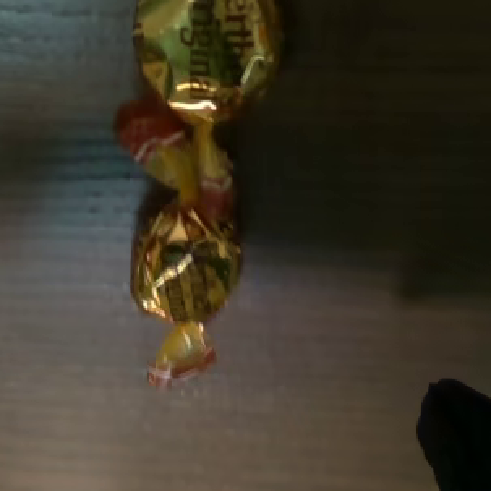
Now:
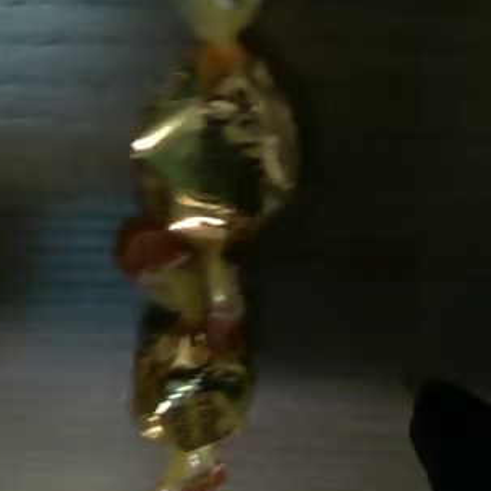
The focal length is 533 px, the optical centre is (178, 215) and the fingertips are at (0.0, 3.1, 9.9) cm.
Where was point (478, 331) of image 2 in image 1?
[451, 219]
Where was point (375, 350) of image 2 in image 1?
[356, 237]
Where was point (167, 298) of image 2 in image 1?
[163, 176]
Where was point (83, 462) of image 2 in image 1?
[87, 353]
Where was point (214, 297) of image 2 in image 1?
[205, 171]
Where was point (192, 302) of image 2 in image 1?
[185, 181]
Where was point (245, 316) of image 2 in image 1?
[234, 196]
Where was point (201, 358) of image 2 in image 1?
[194, 233]
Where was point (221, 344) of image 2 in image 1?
[211, 216]
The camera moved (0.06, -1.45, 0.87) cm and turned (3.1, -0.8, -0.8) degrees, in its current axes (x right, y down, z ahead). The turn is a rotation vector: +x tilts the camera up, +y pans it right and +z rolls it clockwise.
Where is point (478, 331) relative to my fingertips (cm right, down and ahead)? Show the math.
Same point in image 1: (451, 219)
Lens distortion: small
Without the rotation = (451, 219) rotated by (-3.1, 0.8, 0.8) degrees = (461, 252)
Parallax in y = 252 − 331 = -79 px
Pixels from centre = 252 − 215 = 37 px
Depth = (focal length × move down − pixels from centre × move ahead) ÷ parallax = (533 × (-1.45) − 37 × 0.87) ÷ (-79) = (-772.85 − 32.19) ÷ (-79) = -805.04 ÷ (-79) = 10.2 cm
Right of the camera = (x − centre x) × depth ÷ focal length = (478 − 178) × 10.2 ÷ 533 = 5.7 cm
Down from the camera = (y − centre y) × depth ÷ focal length = (331 − 215) × 10.2 ÷ 533 = 2.2 cm
From the fingertips = (right, down, depth) − fingertips = (5.7, 2.2, 10.2) − (0.0, 3.1, 9.9) = (5.7, -0.9, 0.3) cm
Would the fingertips close on that exact spot? no
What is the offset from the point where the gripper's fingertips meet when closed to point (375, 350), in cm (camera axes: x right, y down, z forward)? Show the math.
Same point in image 1: (356, 237)
Lens distortion: small
Without the rotation = (356, 237) rotated by (-3.1, 0.8, 0.8) degrees = (364, 269)
Parallax in y = 269 − 350 = -81 px
Pixels from centre = 269 − 215 = 54 px
Depth = (focal length × move down − pixels from centre × move ahead) ÷ parallax = (533 × (-1.45) − 54 × 0.87) ÷ (-81) = (-772.85 − 46.98) ÷ (-81) = -819.83 ÷ (-81) = 10.1 cm
Right of the camera = (x − centre x) × depth ÷ focal length = (375 − 178) × 10.1 ÷ 533 = 3.7 cm
Down from the camera = (y − centre y) × depth ÷ focal length = (350 − 215) × 10.1 ÷ 533 = 2.6 cm
From the fingertips = (right, down, depth) − fingertips = (3.7, 2.6, 10.1) − (0.0, 3.1, 9.9) = (3.7, -0.5, 0.2) cm
Would the fingertips close on that exact spot? maybe
